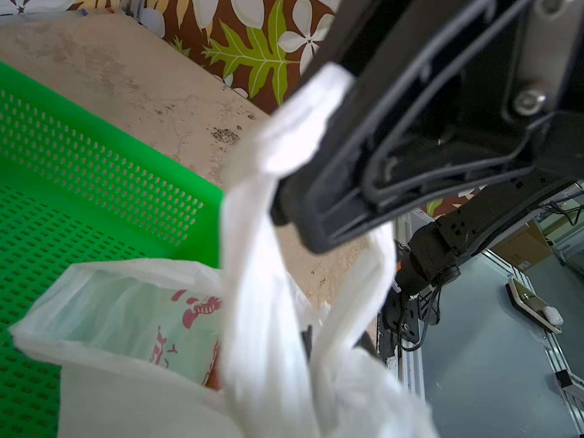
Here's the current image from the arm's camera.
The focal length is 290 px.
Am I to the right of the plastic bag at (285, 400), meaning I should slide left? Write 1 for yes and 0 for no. 1
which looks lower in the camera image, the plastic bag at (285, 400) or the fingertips the plastic bag at (285, 400)
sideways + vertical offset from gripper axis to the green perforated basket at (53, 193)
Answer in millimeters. left 309 mm, then down 60 mm
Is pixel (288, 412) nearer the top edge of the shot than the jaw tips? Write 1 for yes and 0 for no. 0
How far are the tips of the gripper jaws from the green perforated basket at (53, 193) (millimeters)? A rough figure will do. 380 mm
